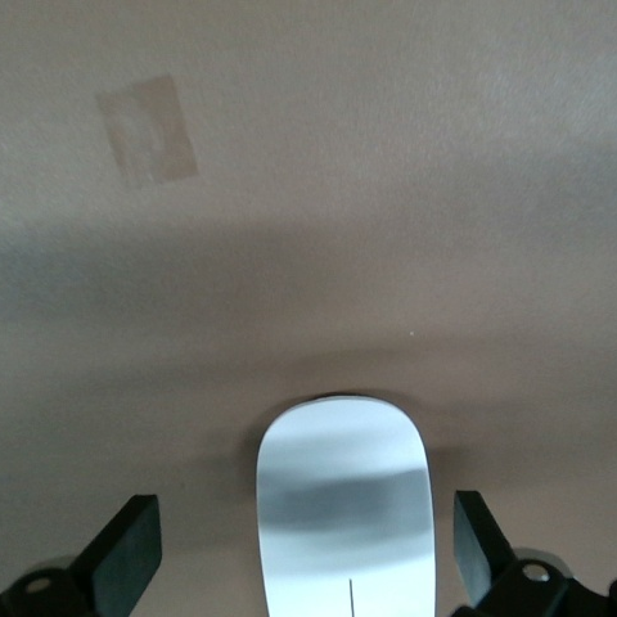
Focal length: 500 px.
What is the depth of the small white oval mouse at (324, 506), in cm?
16.7
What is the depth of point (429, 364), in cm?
17.1
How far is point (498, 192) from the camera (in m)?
0.159
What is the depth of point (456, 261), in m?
0.164
